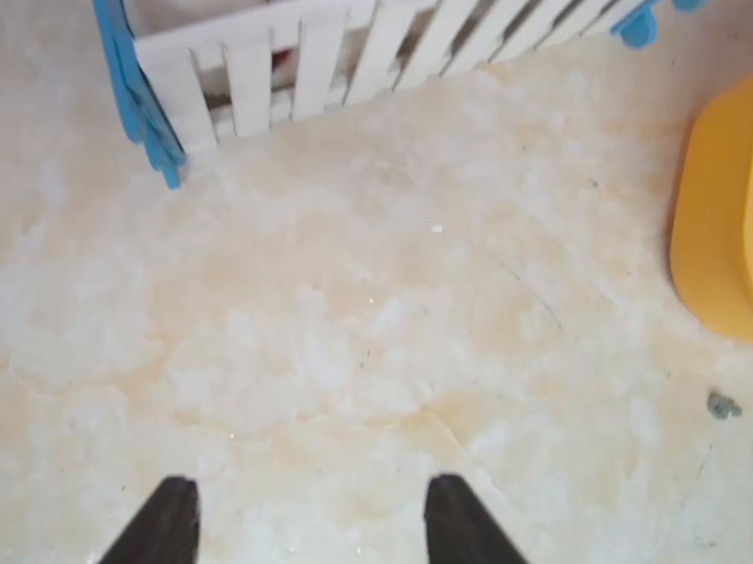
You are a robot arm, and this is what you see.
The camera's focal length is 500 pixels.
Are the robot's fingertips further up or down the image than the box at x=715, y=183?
down
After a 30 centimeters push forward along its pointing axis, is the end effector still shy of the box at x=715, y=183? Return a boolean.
false
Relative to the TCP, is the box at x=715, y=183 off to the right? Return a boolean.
true
